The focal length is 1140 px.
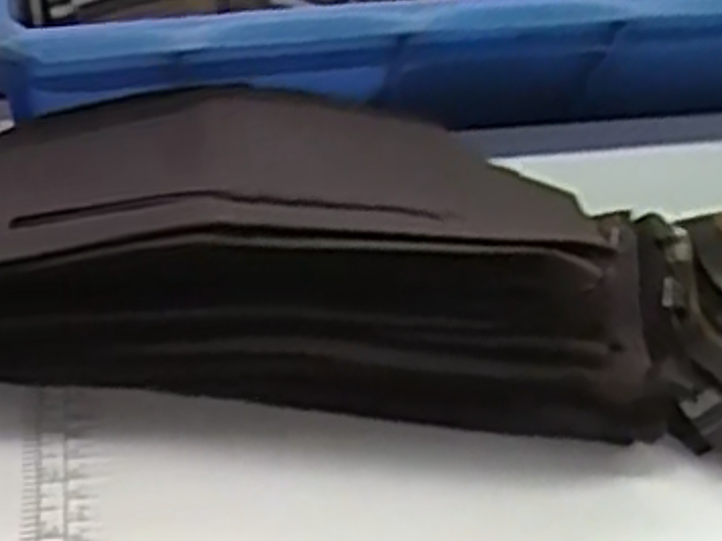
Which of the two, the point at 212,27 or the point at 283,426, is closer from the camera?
the point at 283,426

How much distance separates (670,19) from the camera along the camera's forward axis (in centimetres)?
59.6

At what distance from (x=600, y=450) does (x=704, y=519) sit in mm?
41

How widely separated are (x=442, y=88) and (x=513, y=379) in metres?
0.259

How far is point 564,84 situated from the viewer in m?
0.623

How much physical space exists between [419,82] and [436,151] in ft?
0.164

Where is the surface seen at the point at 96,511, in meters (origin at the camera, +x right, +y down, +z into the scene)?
(-0.091, 0.083, 0.383)

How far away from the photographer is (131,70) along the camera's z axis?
0.534 metres

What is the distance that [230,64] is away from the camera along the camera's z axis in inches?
21.55

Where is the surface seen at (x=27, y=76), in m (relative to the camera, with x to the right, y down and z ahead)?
(-0.161, -0.094, 0.539)

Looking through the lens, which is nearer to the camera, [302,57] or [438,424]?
[438,424]

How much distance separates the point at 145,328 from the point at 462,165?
0.240 m

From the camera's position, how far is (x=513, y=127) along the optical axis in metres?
0.617

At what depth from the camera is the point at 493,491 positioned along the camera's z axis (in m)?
0.399

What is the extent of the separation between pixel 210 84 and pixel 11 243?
189mm

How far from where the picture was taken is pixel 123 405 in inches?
16.55

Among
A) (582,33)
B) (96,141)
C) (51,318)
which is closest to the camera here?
(51,318)

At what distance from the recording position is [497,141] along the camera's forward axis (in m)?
0.609

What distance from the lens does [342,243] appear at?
39.0 centimetres

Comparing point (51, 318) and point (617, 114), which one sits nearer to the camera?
point (51, 318)

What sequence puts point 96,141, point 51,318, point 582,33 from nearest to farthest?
point 51,318 < point 96,141 < point 582,33

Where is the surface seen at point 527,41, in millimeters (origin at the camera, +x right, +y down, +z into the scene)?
(83, -114, 578)

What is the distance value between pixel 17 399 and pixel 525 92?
0.337 meters
